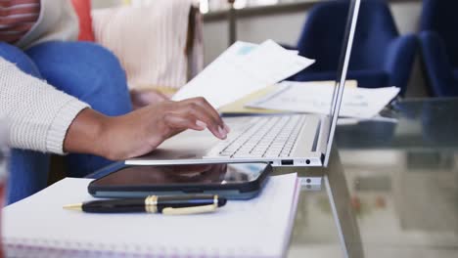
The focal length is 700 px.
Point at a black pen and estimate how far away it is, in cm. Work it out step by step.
Position in the image: (154, 204)
Opposite edges: (64, 206), (224, 202)
Span in pixels = √((224 - 64)² + (206 - 202)²) = 160 px
Actual span ≈ 12.9 cm
Depth = focal length · actual span / span in pixels = 700 · 12.9 / 160 = 56.4 cm
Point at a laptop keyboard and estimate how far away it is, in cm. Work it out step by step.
Position in the image: (261, 138)
Opposite edges: (205, 156), (303, 124)
Span in pixels = √((303 - 205)² + (156 - 124)²) = 103 px
Actual span ≈ 13.8 cm
Depth = focal length · actual span / span in pixels = 700 · 13.8 / 103 = 93.8 cm
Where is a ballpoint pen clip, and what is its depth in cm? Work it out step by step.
Position in the image: (189, 210)
Opposite edges: (162, 212), (215, 208)
Span in pixels = √((215 - 162)² + (212 - 208)²) = 53 px
Actual span ≈ 4.2 cm
Depth = focal length · actual span / span in pixels = 700 · 4.2 / 53 = 55.5 cm
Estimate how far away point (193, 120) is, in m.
0.747
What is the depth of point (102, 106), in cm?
104.6
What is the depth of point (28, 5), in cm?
97.8
